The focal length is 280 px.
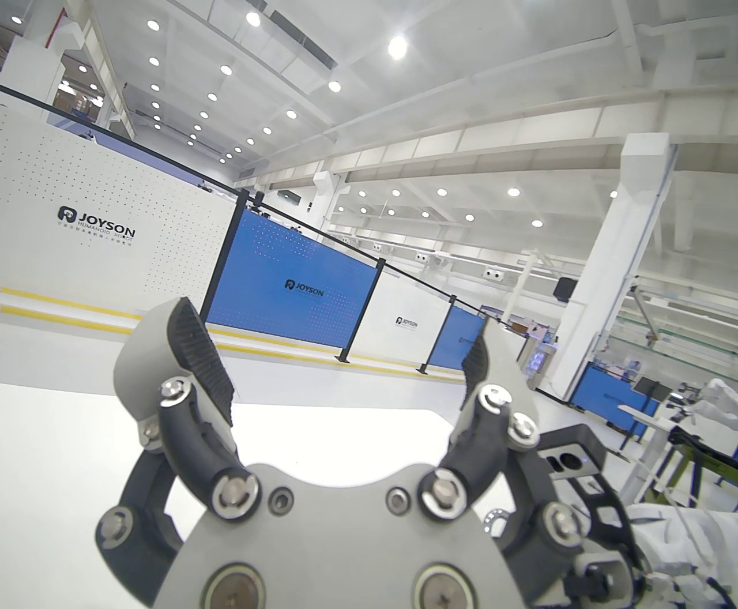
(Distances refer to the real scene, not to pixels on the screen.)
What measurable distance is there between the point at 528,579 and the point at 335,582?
0.053 metres

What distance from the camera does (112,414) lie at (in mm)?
395

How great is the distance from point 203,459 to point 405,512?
0.203 ft

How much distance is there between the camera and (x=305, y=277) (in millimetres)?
2503

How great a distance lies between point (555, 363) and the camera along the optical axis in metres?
5.412

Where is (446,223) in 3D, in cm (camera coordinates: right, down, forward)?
(315.2, -271.7, 884.0)

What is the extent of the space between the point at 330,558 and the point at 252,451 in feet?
1.459

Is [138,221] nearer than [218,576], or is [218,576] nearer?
[218,576]

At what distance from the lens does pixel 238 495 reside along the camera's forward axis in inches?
2.93

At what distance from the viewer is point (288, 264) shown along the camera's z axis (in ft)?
7.796

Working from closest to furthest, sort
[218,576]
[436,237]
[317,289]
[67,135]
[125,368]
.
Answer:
[218,576] < [125,368] < [67,135] < [317,289] < [436,237]

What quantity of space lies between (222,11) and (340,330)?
6.220m

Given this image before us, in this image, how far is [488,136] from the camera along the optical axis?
18.176ft

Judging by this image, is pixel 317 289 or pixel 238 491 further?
pixel 317 289

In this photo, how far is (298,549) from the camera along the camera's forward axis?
0.220 feet

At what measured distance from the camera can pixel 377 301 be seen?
10.130 feet

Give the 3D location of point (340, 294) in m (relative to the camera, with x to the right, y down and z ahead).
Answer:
(-0.086, -0.133, 2.780)

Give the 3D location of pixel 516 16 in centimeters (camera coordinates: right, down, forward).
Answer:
(248.8, -432.0, 367.1)

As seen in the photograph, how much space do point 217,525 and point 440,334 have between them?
4.074 m

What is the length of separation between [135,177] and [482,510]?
2.321 metres

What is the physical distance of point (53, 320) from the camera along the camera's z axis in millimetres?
1533

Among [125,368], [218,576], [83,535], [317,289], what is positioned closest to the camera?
[218,576]

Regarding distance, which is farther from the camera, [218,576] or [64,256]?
[64,256]
